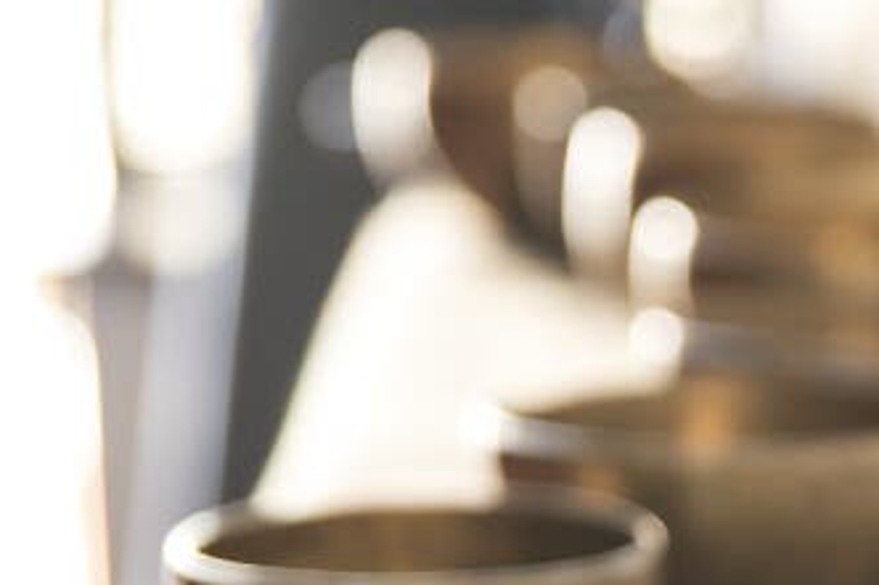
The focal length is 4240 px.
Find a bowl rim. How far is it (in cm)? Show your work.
Position in the image: (395, 583)
Endpoints: (162, 557), (665, 536)
Apparent size = sqrt((665 - 162)**2 + (557 - 536)**2) = 503 px
Physical size ~ 10.7 cm
Depth = focal length * physical size / apparent size = 4240 * 10.7 / 503 = 90.2 cm
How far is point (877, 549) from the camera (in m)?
0.990
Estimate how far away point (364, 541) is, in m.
0.952
